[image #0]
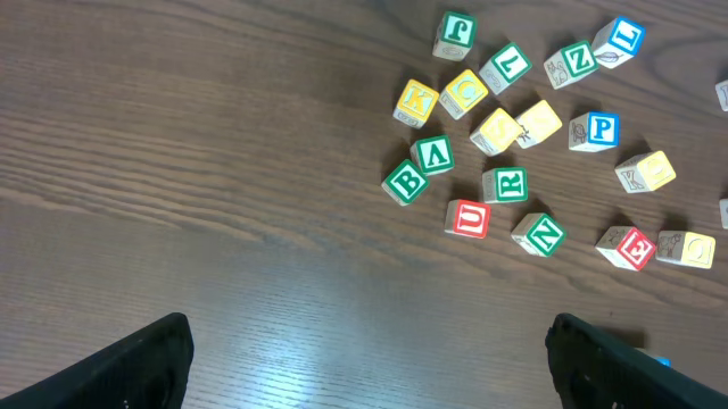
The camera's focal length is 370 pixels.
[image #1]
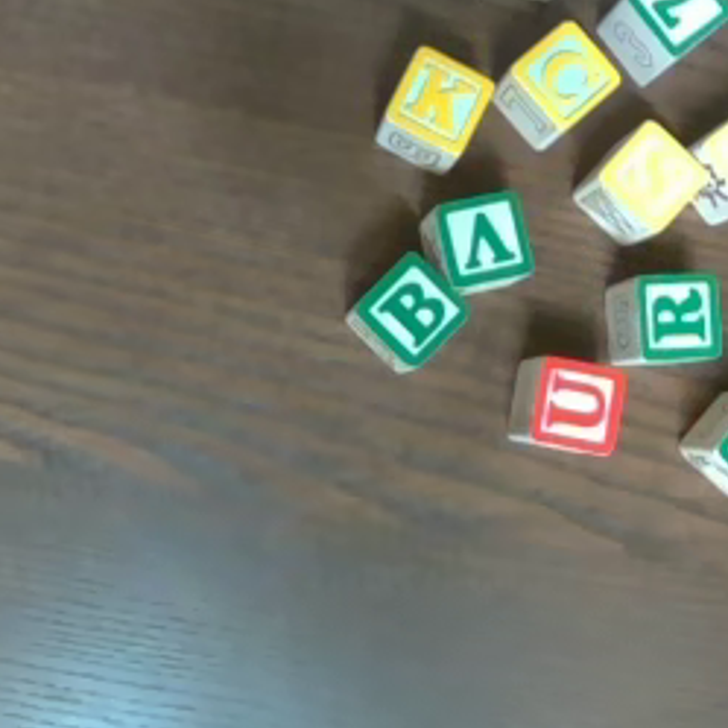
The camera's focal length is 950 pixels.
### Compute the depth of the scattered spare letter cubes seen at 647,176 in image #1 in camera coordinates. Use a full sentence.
Measured from the camera, the scattered spare letter cubes seen at 647,176 in image #1 is 33.4cm away.

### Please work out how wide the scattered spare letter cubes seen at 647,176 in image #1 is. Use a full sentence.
The estimated width of the scattered spare letter cubes seen at 647,176 in image #1 is 3.9cm.

